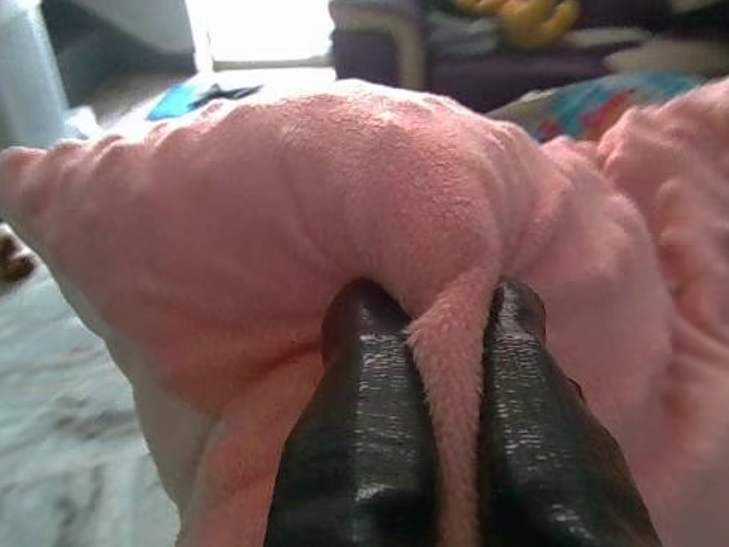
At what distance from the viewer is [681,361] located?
13.1cm

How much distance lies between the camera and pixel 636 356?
0.402 ft

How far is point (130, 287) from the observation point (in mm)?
126

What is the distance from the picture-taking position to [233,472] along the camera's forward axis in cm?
10.3

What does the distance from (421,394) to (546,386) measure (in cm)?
1.3

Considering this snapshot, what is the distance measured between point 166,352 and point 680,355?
0.365 ft

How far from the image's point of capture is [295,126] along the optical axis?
0.108m

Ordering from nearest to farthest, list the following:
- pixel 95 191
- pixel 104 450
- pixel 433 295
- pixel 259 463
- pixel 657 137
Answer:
pixel 433 295
pixel 259 463
pixel 95 191
pixel 657 137
pixel 104 450

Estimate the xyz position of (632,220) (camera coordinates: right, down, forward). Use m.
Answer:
(0.064, -0.013, 0.143)

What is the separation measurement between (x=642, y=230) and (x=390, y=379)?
0.336 feet

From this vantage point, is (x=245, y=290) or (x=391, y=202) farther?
(x=245, y=290)

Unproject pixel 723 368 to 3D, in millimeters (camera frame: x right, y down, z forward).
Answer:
(78, 21, 128)

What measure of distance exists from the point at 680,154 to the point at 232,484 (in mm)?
165

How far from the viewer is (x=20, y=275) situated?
1445mm

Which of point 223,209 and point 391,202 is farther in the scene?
point 223,209

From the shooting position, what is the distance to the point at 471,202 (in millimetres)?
86

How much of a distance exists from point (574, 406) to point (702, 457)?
6.8 cm

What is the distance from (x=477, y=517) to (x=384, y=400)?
0.015m

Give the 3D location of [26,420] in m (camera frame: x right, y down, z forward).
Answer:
(-0.601, 0.262, 1.096)

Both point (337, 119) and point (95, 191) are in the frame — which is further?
point (95, 191)

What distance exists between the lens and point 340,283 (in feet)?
0.329

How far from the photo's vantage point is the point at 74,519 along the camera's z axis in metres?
0.940

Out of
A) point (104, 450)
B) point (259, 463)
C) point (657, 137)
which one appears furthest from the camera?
point (104, 450)
